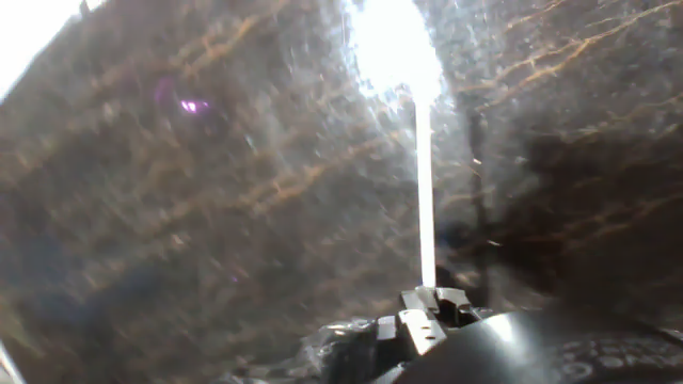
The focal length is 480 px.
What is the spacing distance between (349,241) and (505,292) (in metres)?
0.15

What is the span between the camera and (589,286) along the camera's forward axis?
0.40 metres

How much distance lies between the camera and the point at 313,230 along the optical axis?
46.7 cm

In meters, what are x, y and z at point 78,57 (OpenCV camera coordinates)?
(-0.284, -0.145, 0.510)

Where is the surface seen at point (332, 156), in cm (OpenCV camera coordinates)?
(-1.5, -3.7, 45.2)

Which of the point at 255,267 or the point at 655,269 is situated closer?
the point at 655,269

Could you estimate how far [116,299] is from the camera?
55.3 cm

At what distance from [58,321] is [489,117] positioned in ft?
1.78

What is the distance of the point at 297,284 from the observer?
48.0 centimetres

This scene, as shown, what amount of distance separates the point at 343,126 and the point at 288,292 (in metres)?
0.17

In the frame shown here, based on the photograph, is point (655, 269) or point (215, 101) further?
point (215, 101)

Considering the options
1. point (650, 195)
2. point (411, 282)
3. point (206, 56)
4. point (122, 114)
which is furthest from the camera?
point (122, 114)

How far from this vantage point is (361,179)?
0.45 meters

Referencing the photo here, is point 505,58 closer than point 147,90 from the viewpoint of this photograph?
Yes

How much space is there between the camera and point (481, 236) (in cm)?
41.8

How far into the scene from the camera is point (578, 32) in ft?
1.23

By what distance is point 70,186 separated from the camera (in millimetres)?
542

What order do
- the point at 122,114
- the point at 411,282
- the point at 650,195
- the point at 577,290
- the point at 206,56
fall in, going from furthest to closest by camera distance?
the point at 122,114, the point at 206,56, the point at 411,282, the point at 577,290, the point at 650,195

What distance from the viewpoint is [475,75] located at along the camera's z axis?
0.40 m

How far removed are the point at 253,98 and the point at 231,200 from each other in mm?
105

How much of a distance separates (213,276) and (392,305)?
0.630 ft

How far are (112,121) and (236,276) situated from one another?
21.1 centimetres

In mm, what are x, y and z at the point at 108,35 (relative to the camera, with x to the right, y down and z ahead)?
(-245, -163, 496)
